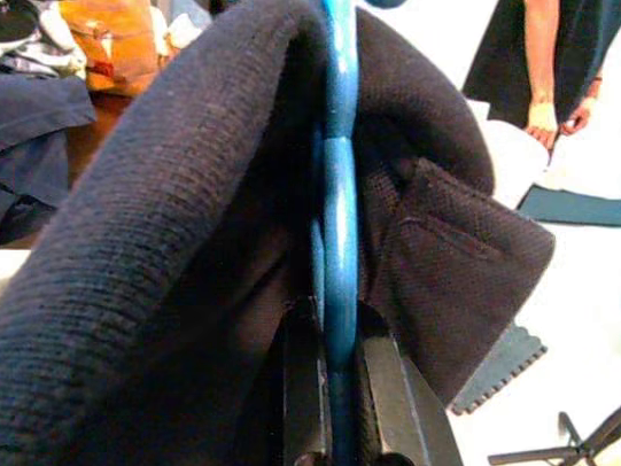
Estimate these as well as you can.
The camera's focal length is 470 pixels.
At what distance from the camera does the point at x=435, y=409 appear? 71 mm
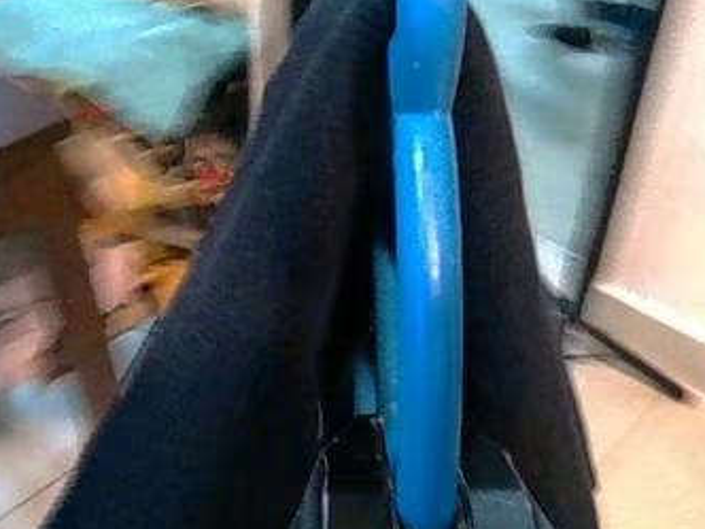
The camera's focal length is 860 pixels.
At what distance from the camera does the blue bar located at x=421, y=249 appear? 81 mm
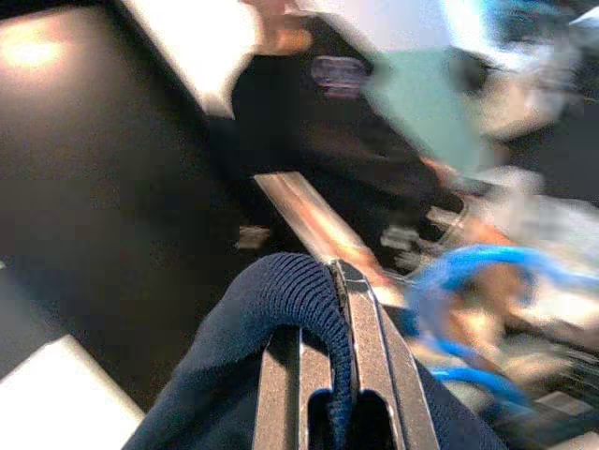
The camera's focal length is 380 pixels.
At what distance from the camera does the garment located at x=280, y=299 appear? 81 mm
